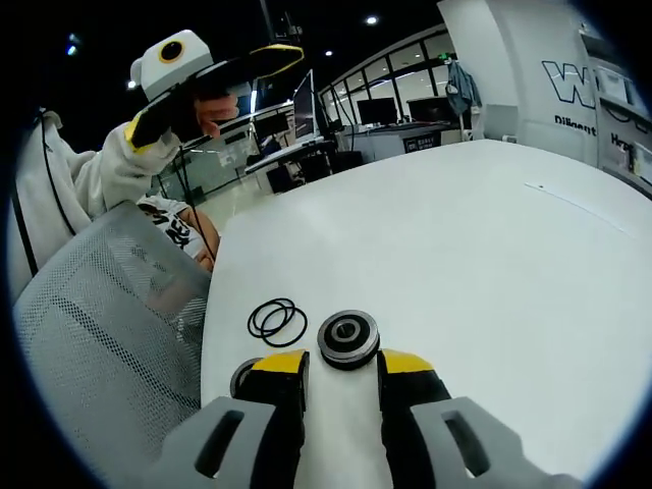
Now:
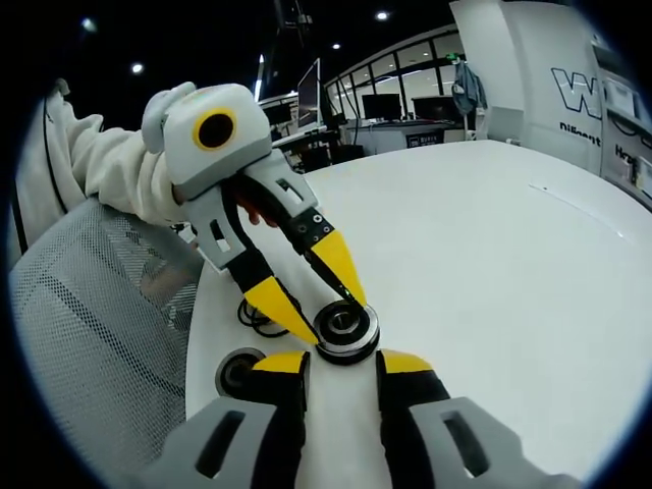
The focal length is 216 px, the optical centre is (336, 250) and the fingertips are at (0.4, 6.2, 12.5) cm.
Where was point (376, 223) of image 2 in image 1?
[375, 232]
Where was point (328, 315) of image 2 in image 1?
[332, 324]
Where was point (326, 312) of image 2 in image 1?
[330, 321]
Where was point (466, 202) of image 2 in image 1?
[462, 206]
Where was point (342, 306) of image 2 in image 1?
[345, 315]
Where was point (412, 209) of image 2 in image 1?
[410, 216]
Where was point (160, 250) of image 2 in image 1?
[166, 265]
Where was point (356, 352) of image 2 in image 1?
[358, 358]
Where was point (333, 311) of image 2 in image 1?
[336, 320]
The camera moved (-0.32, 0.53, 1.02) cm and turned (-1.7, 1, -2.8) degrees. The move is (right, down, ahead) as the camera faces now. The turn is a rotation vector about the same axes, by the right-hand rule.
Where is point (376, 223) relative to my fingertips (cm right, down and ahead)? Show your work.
Match in image 1: (375, 232)
Lens distortion: small
Corrected for the turn = (375, 232) rotated by (1.7, -1, 2.8) degrees = (372, 227)
Disparity in x = 372 - 376 = -4 px, too small to triangulate
Estimated depth: about 25.6 cm
Right of the camera = (x - centre x) * depth / focal length = (376 - 336) * 25.6 / 216 = 4.7 cm
Down from the camera = (y - centre y) * depth / focal length = (223 - 250) * 25.6 / 216 = -3.2 cm
Offset = (right, down, depth) - fingertips = (4.7, -3.2, 25.6) - (0.4, 6.2, 12.5) = (4.3, -9.4, 13.1) cm
Between the fingers? no
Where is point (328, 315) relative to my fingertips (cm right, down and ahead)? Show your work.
Match in image 1: (332, 324)
Lens distortion: small
Corrected for the turn = (332, 324) rotated by (1.7, -1, 2.8) degrees = (325, 317)
Disparity in x = 325 - 328 = -3 px, too small to triangulate
Estimated depth: about 13.1 cm
Right of the camera: about -0.5 cm
Down from the camera: about 4.1 cm
Offset = (right, down, depth) - fingertips = (-0.5, 4.1, 13.1) - (0.4, 6.2, 12.5) = (-0.9, -2.1, 0.6) cm
Between the fingers? no
